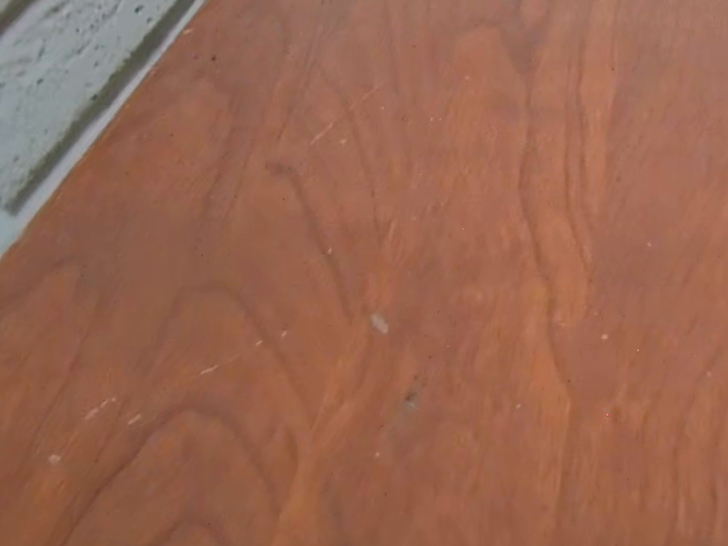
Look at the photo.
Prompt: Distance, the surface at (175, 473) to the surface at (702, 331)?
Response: 151 mm.

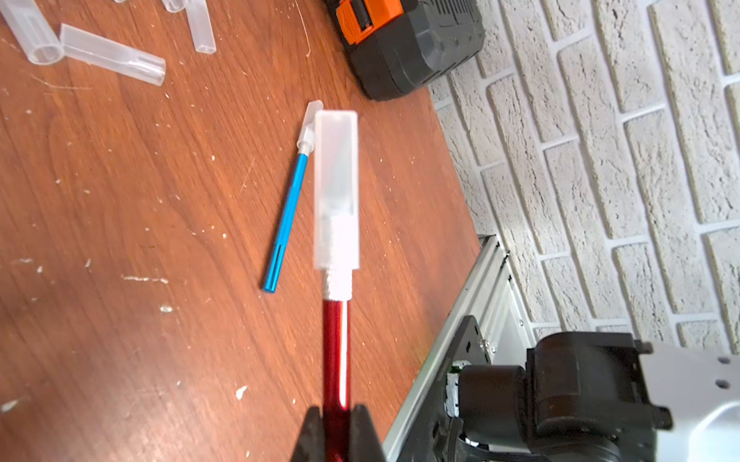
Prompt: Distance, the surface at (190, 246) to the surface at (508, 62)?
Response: 503 mm.

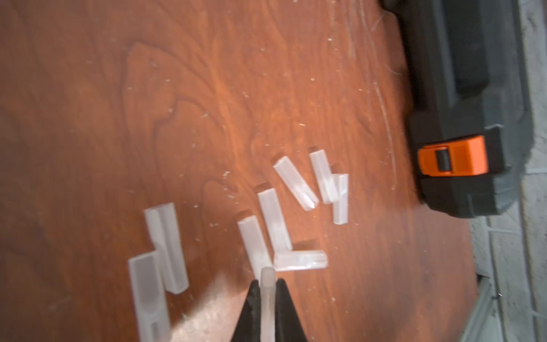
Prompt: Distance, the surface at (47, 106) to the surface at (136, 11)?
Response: 62 mm.

